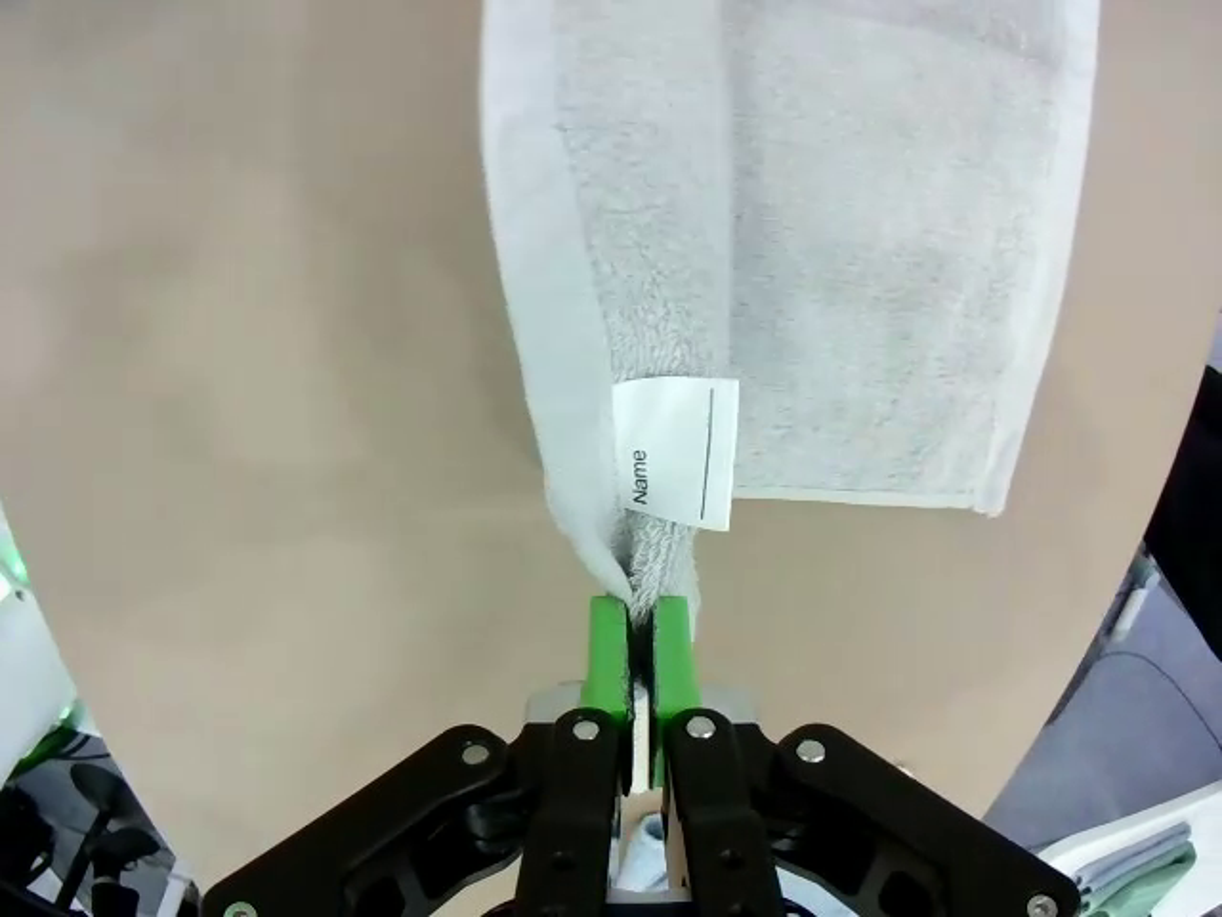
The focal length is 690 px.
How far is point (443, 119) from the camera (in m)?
0.199
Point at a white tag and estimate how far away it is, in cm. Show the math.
Pixel: (678, 453)
Opposite edges: (615, 453), (736, 453)
Span in pixels = 736 − 615 = 121 px
Real span ≈ 2.7 cm
Depth = focal length × real span / span in pixels = 690 × 2.7 / 121 = 15.4 cm
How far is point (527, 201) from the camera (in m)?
0.196
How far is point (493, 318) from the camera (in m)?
0.232
